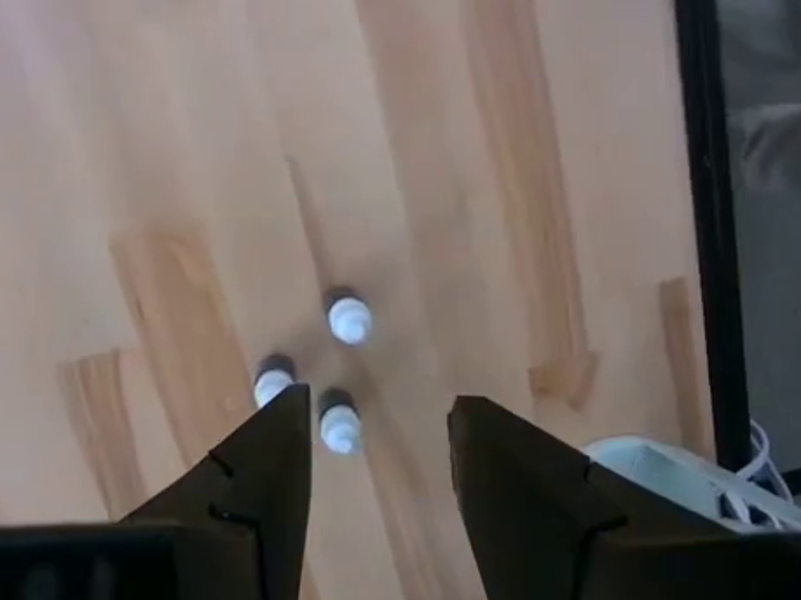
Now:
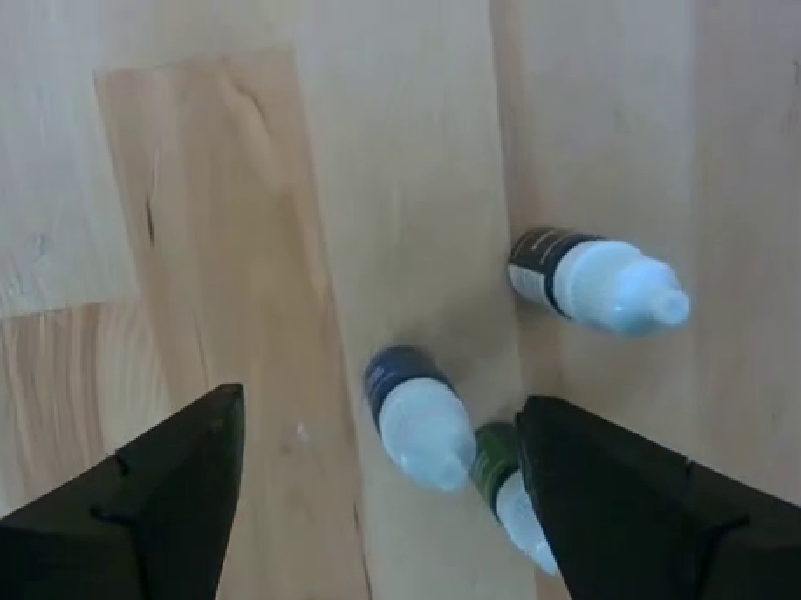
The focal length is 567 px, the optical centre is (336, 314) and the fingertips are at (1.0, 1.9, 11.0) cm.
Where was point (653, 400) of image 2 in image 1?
[413, 366]
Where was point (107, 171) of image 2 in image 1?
[117, 287]
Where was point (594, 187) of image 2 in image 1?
[361, 262]
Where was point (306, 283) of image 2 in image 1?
[221, 329]
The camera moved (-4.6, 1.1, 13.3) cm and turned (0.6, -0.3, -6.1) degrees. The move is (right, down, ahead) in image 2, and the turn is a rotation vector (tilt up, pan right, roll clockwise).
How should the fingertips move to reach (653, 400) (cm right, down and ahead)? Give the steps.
In image 1: (413, 366)
Lens distortion: small
Without the rotation = (413, 366) rotated by (-0.6, 0.3, 6.1) degrees = (410, 380)
Disparity in x = 410 − 653 = -243 px
Pixels from centre = 410 − 336 = 74 px
Depth = (focal length × move right − pixels from centre × move ahead) ÷ disparity = (567 × (-4.6) − 74 × 13.3) ÷ (-243) = (-2608.2 − 984.2) ÷ (-243) = -3592.4 ÷ (-243) = 14.8 cm
Right of the camera = (x − centre x) × depth ÷ focal length = (653 − 336) × 14.8 ÷ 567 = 8.3 cm
Down from the camera = (y − centre y) × depth ÷ focal length = (400 − 314) × 14.8 ÷ 567 = 2.2 cm
From the fingertips = (right, down, depth) − fingertips = (8.3, 2.2, 14.8) − (1.0, 1.9, 11.0) = (7.3, 0.3, 3.8) cm
Between the fingers? no
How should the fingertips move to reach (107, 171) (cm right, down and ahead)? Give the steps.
In image 1: (117, 287)
Lens distortion: small
Without the rotation = (117, 287) rotated by (-0.6, 0.3, 6.1) degrees = (124, 270)
Disparity in y = 270 − 171 = 99 px
Pixels from centre = 270 − 314 = -44 px
Depth = (focal length × move down − pixels from centre × move ahead) ÷ disparity = (567 × 1.1 − (-44) × 13.3) ÷ 99 = (623.7 − (-585.2)) ÷ 99 = 1208.9 ÷ 99 = 12.2 cm
Right of the camera = (x − centre x) × depth ÷ focal length = (107 − 336) × 12.2 ÷ 567 = -4.9 cm
Down from the camera = (y − centre y) × depth ÷ focal length = (171 − 314) × 12.2 ÷ 567 = -3.1 cm
From the fingertips = (right, down, depth) − fingertips = (-4.9, -3.1, 12.2) − (1.0, 1.9, 11.0) = (-5.9, -5.0, 1.2) cm
Between the fingers? no
